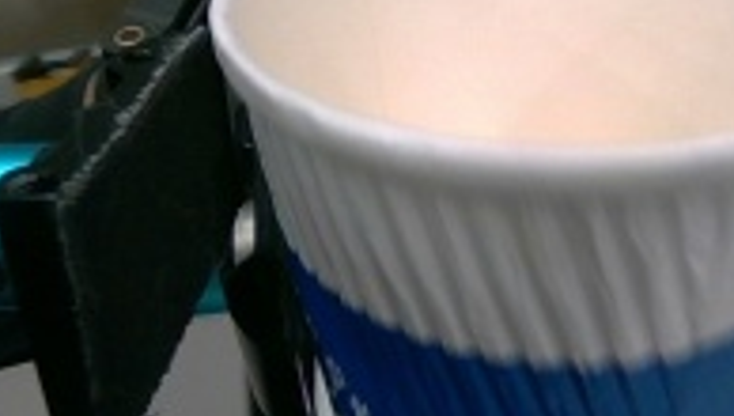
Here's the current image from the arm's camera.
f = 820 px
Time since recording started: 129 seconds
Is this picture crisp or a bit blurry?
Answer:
A bit blurry
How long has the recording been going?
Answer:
129 seconds
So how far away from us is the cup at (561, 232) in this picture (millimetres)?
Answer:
about 74 millimeters
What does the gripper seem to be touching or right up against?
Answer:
A paper cup
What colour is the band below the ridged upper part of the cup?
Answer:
The band is blue.
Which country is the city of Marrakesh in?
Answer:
Marrakesh is in Morocco.
